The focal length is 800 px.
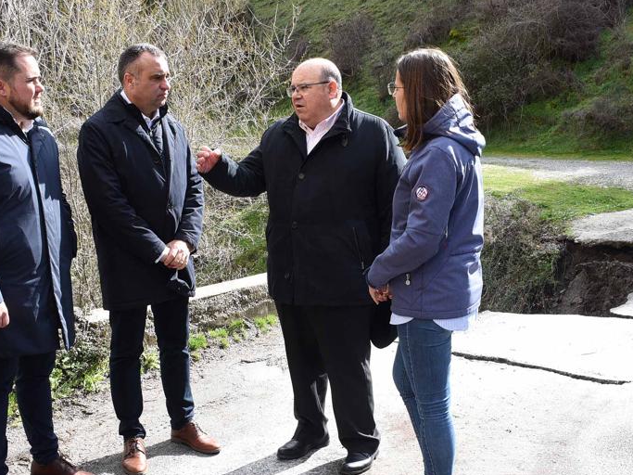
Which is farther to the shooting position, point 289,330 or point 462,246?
point 289,330

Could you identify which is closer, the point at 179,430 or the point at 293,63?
the point at 179,430

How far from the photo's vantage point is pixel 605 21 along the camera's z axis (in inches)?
877

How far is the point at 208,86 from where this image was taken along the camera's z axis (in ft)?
41.6

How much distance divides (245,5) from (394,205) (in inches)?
975

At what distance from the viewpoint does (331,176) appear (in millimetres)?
3983

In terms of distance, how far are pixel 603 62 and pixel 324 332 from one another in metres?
19.6

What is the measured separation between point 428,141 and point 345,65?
84.8 feet

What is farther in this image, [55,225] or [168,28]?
[168,28]

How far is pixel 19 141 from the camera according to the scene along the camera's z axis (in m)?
3.76

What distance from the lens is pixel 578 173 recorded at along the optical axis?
48.9 feet

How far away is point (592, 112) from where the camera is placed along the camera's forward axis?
19132mm

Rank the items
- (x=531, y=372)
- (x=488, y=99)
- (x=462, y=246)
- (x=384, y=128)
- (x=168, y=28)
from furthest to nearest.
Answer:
1. (x=488, y=99)
2. (x=168, y=28)
3. (x=531, y=372)
4. (x=384, y=128)
5. (x=462, y=246)

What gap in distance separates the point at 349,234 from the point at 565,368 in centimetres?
232

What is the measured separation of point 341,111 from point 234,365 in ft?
8.15

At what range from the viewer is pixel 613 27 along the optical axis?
22248 mm

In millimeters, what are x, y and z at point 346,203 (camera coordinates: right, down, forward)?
(148, -166, 3987)

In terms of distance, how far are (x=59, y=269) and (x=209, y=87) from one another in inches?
351

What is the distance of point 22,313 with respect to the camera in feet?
11.9

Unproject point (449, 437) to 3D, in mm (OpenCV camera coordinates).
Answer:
(568, 850, 3380)

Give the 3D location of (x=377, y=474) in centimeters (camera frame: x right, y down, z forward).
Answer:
(31, 120, 401)

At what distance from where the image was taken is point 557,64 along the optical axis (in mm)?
22045

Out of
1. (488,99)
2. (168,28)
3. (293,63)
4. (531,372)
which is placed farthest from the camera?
(293,63)
